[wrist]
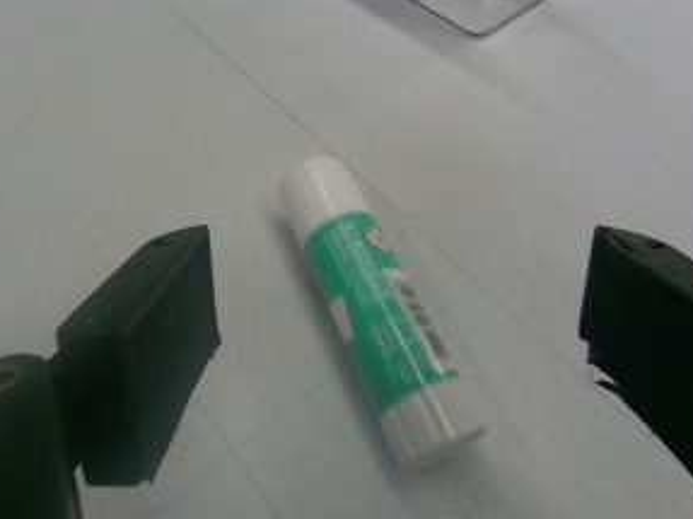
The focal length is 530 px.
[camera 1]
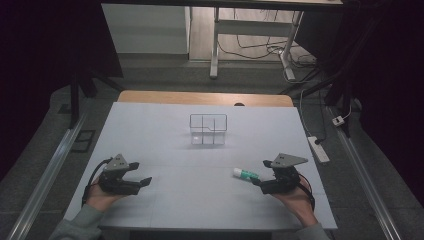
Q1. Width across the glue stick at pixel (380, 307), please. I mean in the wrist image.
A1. About 0.024 metres across.

